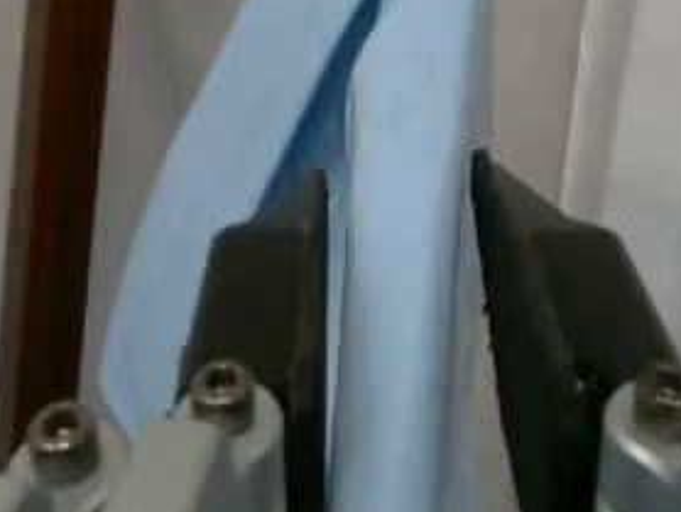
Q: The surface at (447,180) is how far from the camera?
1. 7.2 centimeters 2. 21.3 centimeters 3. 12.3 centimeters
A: 3. 12.3 centimeters
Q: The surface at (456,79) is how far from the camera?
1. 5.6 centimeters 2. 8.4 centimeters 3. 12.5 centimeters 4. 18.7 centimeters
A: 3. 12.5 centimeters
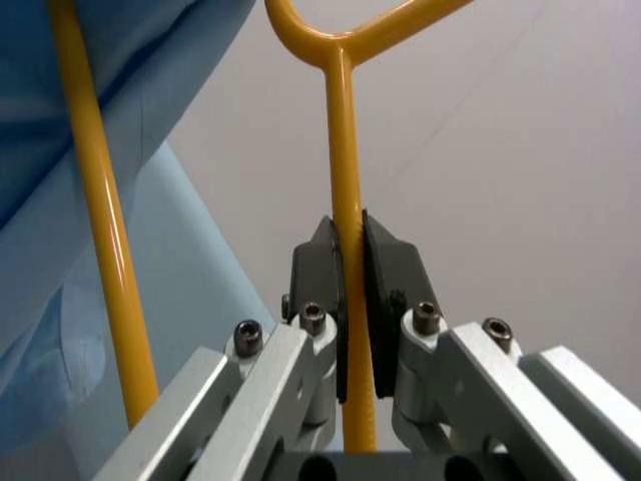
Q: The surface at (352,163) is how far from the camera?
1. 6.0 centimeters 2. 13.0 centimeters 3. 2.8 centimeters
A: 2. 13.0 centimeters
